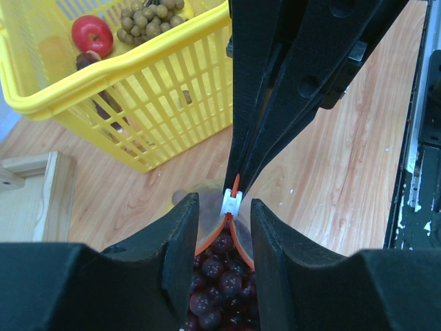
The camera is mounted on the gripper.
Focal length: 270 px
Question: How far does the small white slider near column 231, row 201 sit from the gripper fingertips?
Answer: About 0.5 centimetres

